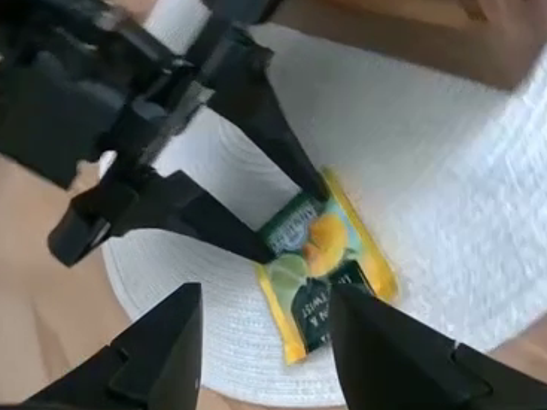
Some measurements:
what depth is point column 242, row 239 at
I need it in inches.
about 10.0 in
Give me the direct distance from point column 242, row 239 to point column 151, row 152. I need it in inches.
about 2.5 in
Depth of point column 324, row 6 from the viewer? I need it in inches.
about 9.4 in
